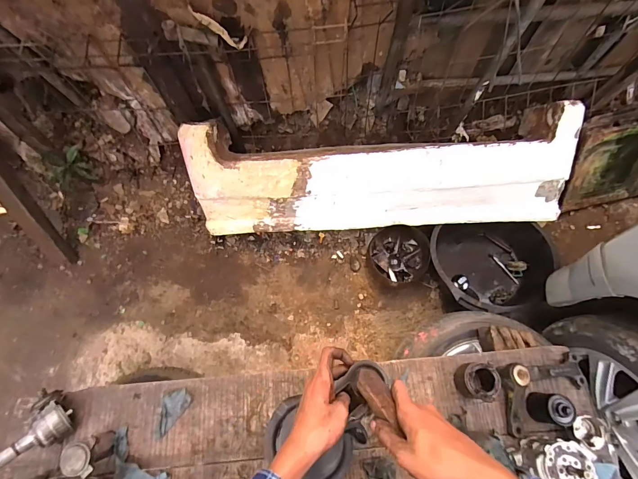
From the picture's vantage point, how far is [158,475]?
696mm

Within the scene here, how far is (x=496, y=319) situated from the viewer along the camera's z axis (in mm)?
1016

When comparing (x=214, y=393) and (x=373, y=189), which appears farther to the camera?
(x=373, y=189)

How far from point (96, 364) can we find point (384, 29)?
1.517 m

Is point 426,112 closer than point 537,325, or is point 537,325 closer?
point 537,325

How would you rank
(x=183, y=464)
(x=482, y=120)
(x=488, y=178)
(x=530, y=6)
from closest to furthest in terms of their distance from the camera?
1. (x=183, y=464)
2. (x=530, y=6)
3. (x=488, y=178)
4. (x=482, y=120)

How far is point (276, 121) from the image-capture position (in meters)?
1.378

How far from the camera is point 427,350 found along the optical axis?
98.1 centimetres

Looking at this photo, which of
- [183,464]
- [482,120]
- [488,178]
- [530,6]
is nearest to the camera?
[183,464]

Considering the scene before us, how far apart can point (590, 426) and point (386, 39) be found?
115.1cm

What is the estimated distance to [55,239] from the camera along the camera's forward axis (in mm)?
1262

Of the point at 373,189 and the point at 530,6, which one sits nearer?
the point at 530,6

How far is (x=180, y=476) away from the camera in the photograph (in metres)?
0.709

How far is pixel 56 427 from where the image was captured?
675 mm

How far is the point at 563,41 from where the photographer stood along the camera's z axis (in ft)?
3.961

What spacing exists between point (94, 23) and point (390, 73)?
90.2 cm

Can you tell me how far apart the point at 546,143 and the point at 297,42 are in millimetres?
886

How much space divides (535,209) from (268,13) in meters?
1.126

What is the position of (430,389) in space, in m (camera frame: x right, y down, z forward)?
(0.256, 0.344, 0.781)

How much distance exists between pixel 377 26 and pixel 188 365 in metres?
1.297

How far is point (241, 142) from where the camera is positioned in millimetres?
1346

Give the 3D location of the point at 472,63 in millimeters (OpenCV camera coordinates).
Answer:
(567, -650, 1258)

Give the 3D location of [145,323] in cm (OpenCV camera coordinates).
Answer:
(-66.6, 32.2, 130.2)
